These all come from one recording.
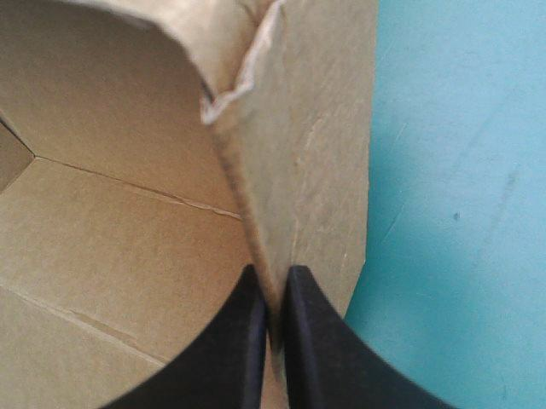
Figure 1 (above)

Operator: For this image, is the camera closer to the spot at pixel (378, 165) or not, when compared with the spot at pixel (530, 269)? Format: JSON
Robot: {"result": false}
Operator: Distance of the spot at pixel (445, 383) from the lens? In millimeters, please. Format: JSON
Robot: {"result_mm": 252}
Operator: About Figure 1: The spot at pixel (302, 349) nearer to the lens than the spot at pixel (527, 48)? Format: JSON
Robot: {"result": true}
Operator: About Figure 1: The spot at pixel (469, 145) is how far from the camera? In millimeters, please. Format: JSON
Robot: {"result_mm": 266}
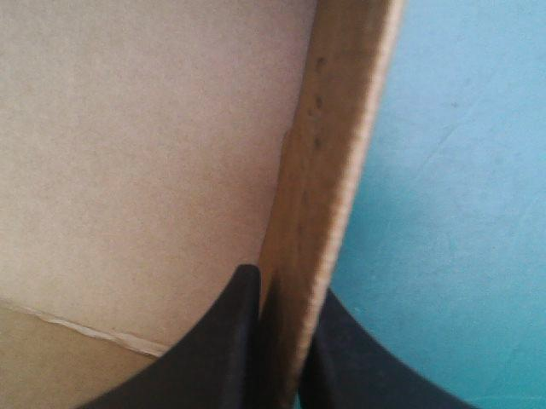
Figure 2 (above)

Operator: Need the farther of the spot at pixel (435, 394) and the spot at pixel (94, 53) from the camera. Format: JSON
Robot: {"result": "spot at pixel (94, 53)"}
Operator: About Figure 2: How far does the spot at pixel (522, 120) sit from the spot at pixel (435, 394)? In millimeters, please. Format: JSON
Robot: {"result_mm": 140}
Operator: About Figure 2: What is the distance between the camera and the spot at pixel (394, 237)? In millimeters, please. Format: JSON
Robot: {"result_mm": 181}
